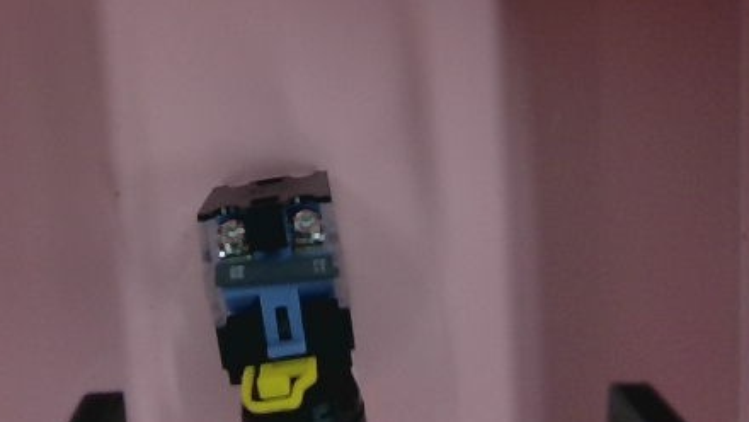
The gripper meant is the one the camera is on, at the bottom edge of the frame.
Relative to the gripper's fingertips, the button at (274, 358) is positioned 0.018 m left, 0.007 m up and 0.006 m forward.
